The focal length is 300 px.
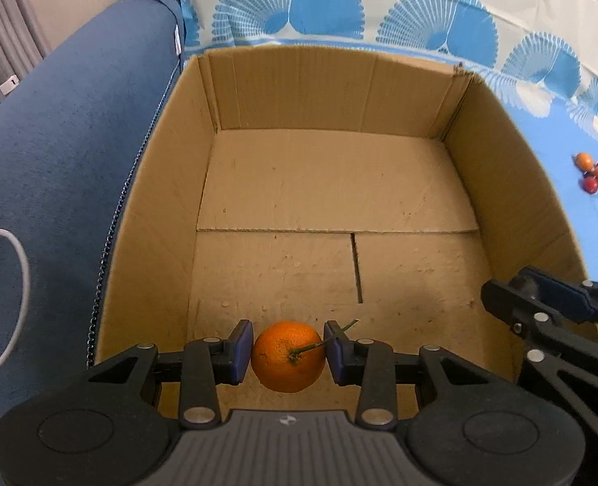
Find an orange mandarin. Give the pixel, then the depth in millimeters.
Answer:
[288,357], 124 millimeters

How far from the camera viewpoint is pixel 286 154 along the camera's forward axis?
0.988ft

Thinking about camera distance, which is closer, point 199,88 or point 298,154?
point 199,88

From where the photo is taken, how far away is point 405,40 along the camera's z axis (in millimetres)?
453

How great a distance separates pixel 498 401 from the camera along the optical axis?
55 millimetres

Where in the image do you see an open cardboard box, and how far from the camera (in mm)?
(339,104), 293 mm

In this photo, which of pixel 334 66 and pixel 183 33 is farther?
pixel 183 33

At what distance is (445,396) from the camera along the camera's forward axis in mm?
62

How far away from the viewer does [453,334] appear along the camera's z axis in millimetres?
217

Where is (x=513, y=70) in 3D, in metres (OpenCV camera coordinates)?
(0.485, -0.392, 0.468)

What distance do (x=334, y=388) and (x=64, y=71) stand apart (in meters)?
0.409

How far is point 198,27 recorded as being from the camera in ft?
1.317

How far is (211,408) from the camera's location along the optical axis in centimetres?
6.1

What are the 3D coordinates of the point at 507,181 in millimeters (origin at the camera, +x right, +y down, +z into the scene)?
(187, -57, 220)

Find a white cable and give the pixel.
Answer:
(26, 287)

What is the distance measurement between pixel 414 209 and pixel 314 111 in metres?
0.146

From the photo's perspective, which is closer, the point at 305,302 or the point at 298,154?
the point at 305,302

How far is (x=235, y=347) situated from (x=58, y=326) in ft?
0.528

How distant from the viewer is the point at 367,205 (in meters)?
0.276

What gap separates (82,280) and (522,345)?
36.9 cm
